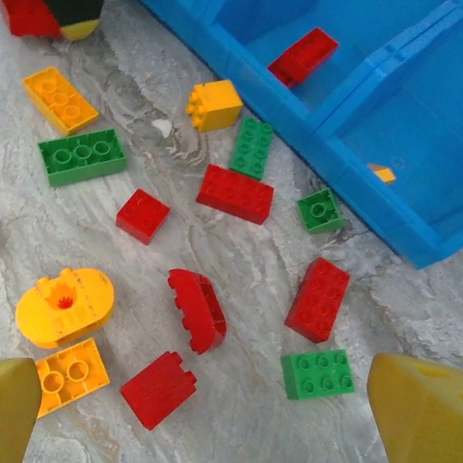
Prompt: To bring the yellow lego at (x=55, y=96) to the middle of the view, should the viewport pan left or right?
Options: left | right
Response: left

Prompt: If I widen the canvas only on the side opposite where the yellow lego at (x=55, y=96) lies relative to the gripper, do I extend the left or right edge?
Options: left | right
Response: right

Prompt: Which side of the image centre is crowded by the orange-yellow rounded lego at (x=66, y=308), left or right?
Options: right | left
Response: left

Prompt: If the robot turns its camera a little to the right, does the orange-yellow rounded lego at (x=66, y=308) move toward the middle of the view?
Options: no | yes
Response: no

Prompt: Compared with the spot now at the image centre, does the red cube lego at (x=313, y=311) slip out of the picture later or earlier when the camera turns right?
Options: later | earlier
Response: later

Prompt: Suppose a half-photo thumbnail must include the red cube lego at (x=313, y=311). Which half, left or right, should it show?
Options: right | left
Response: right

